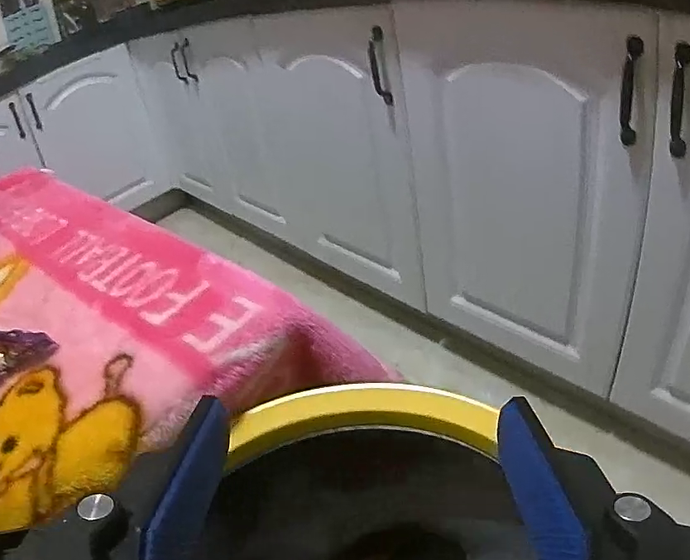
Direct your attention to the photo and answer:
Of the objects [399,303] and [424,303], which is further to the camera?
[399,303]

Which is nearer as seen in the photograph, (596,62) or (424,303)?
(596,62)

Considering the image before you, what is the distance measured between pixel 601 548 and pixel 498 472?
22.0 cm

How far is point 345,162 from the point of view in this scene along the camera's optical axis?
3.108 feet

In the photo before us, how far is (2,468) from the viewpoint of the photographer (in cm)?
23.6

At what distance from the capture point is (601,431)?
0.759 m

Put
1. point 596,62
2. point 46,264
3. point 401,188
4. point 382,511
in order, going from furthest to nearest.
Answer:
point 401,188
point 596,62
point 46,264
point 382,511

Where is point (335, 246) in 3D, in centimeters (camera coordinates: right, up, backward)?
(-2.1, 7.4, -113.7)

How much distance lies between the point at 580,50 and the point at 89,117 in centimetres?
152.2

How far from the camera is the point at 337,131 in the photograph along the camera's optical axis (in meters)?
0.913

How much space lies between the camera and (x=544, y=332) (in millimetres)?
769

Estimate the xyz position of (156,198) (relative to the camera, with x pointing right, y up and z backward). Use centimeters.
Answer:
(-68.9, 29.5, -175.3)

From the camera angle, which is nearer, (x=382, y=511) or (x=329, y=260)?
(x=382, y=511)

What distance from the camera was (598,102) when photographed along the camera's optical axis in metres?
0.505

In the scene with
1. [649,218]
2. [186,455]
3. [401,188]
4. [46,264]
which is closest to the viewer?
[186,455]

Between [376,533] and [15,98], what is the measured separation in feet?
5.306

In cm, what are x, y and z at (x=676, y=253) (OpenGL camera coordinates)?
(39.8, 3.2, -51.7)

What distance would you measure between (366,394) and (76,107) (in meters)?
1.580

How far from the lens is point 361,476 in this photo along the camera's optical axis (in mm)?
338

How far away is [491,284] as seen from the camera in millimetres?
812

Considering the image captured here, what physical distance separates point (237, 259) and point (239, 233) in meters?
0.152

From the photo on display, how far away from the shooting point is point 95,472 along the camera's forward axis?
242 millimetres

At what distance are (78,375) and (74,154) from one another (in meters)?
1.480
